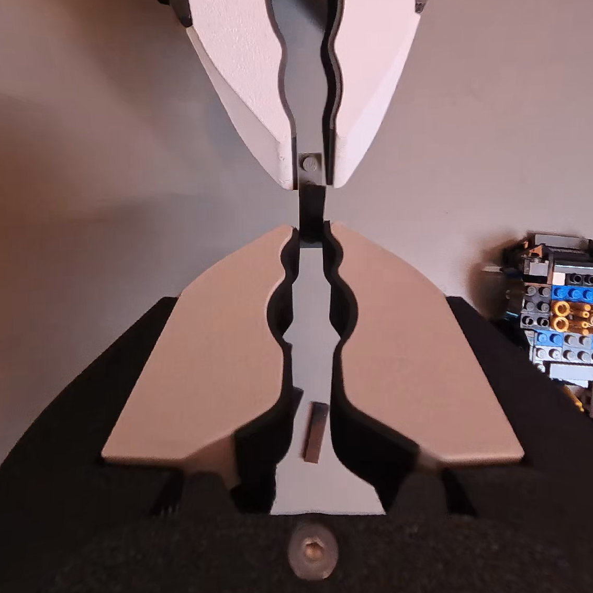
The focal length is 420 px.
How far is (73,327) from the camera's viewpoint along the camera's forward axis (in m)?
0.23

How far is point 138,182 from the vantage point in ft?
0.73

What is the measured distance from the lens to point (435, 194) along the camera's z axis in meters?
0.23

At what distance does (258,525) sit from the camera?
55 millimetres

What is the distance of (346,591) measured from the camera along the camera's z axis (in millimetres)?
50

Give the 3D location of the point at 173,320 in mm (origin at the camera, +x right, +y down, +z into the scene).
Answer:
(-26, 4, 91)

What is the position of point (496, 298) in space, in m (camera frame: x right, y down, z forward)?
(0.115, 0.000, 0.238)

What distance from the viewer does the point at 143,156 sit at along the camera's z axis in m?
0.22

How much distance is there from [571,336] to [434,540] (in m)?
0.21

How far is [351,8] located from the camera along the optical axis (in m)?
0.11

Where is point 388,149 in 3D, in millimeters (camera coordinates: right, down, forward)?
(51, -83, 226)

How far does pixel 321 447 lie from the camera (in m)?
0.24

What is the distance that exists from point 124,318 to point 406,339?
184 millimetres

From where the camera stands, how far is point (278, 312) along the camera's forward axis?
0.10m
